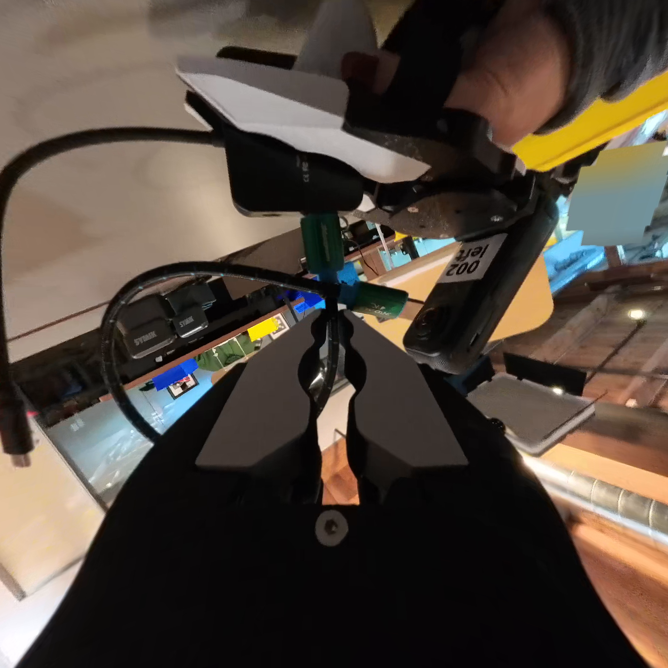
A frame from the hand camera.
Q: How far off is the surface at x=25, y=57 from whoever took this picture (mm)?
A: 95 mm
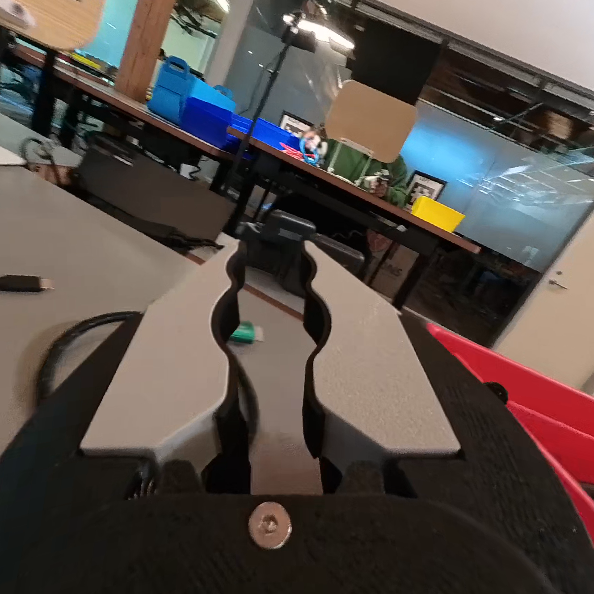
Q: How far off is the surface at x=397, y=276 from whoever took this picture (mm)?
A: 4026 mm
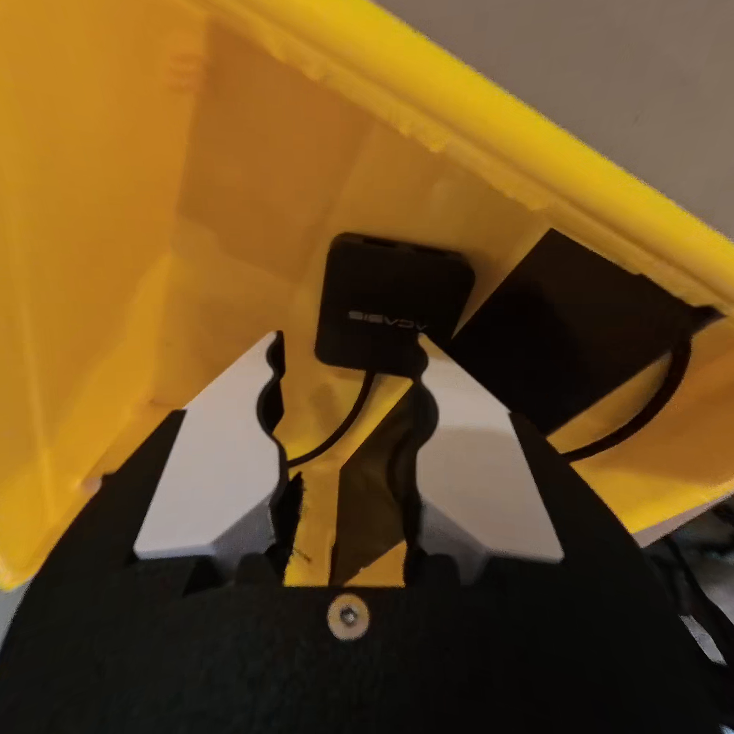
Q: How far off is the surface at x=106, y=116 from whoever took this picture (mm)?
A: 82 mm
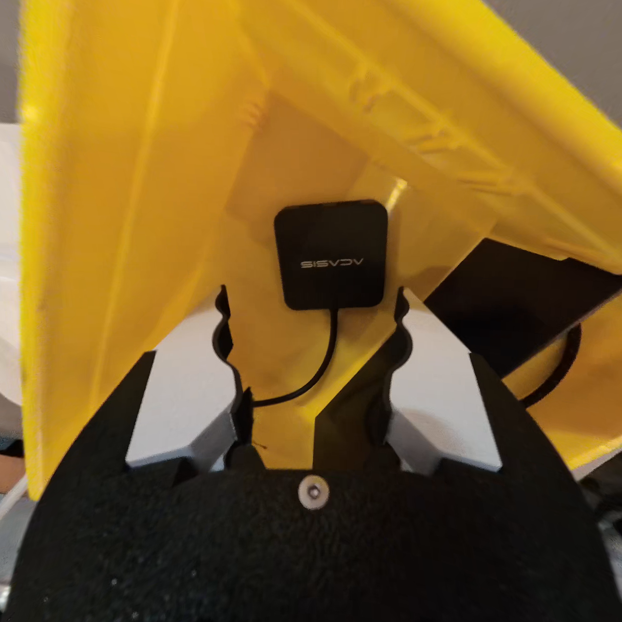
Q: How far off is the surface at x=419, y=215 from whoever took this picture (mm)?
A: 146 mm
